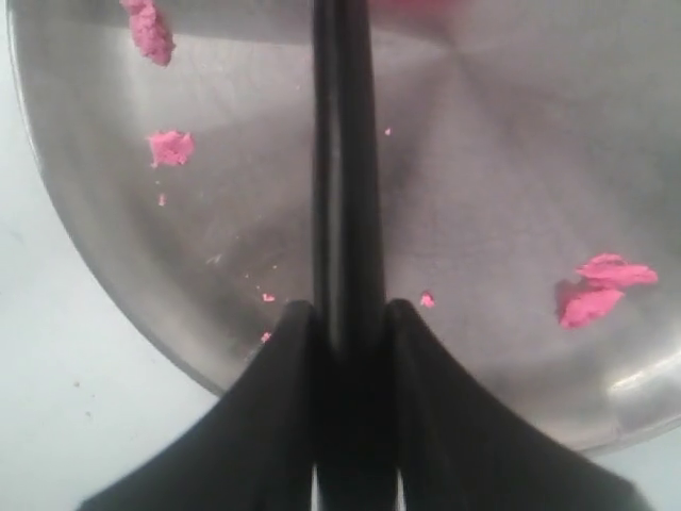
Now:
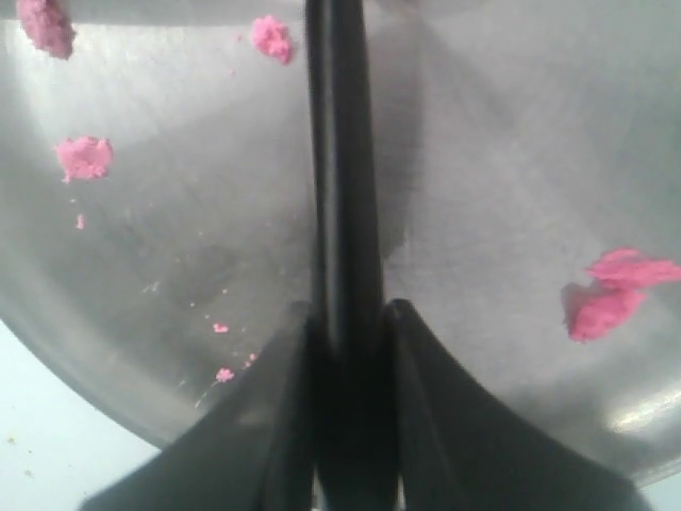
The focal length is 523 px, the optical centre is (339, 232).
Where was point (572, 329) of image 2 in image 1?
[562, 318]
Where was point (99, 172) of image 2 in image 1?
[182, 161]
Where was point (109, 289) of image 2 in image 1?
[179, 257]
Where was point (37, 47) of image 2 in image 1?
[143, 54]
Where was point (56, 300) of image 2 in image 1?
[136, 263]
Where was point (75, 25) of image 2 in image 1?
[175, 38]
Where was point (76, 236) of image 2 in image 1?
[157, 211]
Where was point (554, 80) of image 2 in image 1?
[559, 112]
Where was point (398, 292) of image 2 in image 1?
[419, 278]
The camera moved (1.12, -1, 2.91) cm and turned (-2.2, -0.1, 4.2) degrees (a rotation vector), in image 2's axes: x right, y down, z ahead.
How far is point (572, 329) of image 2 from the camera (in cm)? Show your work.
Same point in image 1: (562, 318)
Lens distortion: small
Without the rotation = (562, 318) rotated by (2.2, 0.1, -4.2) degrees = (567, 281)
Shift in y = 281 - 329 = -48 px
Pixels from centre = 281 - 232 = 49 px
Depth = (focal length * move down - pixels from centre * move ahead) / shift = (523 * (-1) - 49 * 2.91) / (-48) = (-523 - 142.59) / (-48) = -665.59 / (-48) = 13.9 cm
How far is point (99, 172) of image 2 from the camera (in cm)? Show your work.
Same point in image 1: (182, 161)
Lens distortion: small
Without the rotation = (182, 161) rotated by (2.2, 0.1, -4.2) degrees = (177, 152)
Shift in x = 177 - 99 = 78 px
Pixels from centre = 177 - 339 = -162 px
Depth = (focal length * move right - pixels from centre * move ahead) / shift = (523 * 1.12 - (-162) * 2.91) / 78 = (585.76 - (-471.42)) / 78 = 1057.18 / 78 = 13.6 cm
